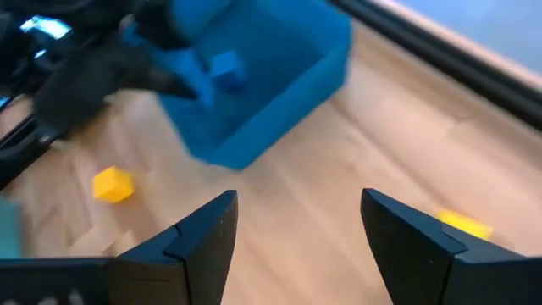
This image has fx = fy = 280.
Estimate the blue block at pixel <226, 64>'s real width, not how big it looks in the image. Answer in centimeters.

That'd be about 3.8 cm.

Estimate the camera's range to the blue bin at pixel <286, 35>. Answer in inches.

That's 13.6 in.

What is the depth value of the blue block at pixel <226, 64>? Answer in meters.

0.319 m.

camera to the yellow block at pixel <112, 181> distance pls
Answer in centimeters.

It's 31.8 cm away.

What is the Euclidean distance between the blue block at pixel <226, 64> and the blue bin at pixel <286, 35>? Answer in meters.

They're about 0.088 m apart.

